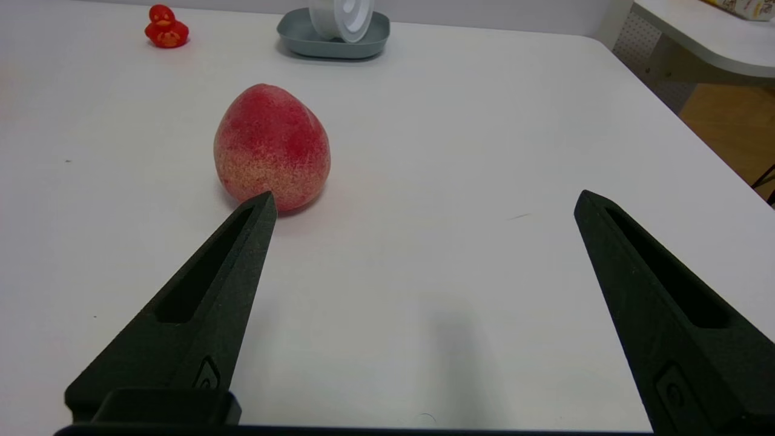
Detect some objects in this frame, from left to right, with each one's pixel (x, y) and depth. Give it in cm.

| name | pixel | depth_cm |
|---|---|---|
| red rubber duck | [163, 31] | 44.8 |
| red peach | [267, 139] | 21.7 |
| gray plastic tray | [295, 29] | 50.1 |

